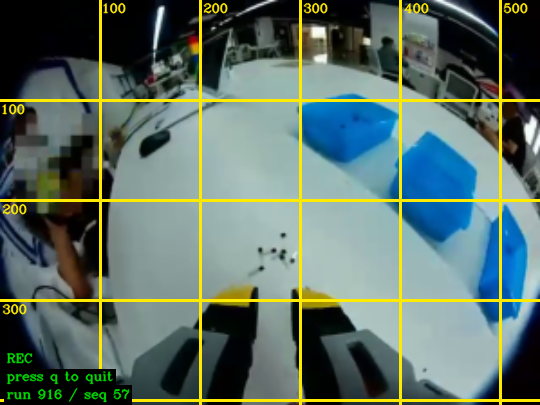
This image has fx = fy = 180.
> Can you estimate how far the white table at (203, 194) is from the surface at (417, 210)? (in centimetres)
29.4 centimeters
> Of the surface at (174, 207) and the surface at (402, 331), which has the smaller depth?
the surface at (402, 331)
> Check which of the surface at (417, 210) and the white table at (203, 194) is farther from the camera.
the white table at (203, 194)
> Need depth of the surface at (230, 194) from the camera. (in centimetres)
24.2 centimeters
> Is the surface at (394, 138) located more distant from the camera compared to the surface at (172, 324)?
yes
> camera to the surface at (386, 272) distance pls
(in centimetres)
15.2 centimeters
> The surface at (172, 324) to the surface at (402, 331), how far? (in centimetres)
24.4 centimeters
